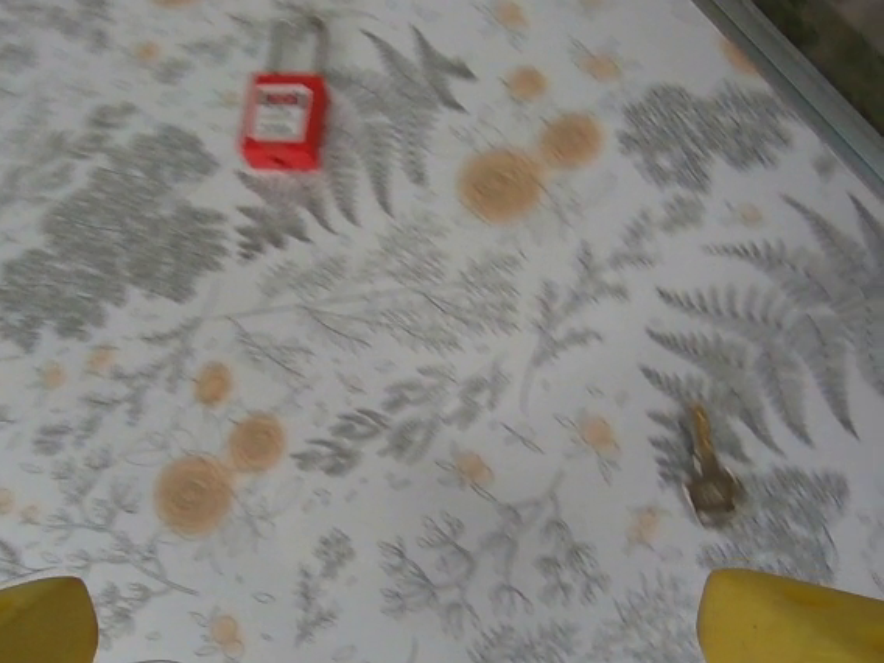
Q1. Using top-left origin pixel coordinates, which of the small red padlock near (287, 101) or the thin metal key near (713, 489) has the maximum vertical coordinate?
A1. the thin metal key

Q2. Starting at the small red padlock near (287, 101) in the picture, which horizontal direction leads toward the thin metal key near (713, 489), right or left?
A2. right

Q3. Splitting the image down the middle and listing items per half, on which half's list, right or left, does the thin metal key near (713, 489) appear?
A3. right

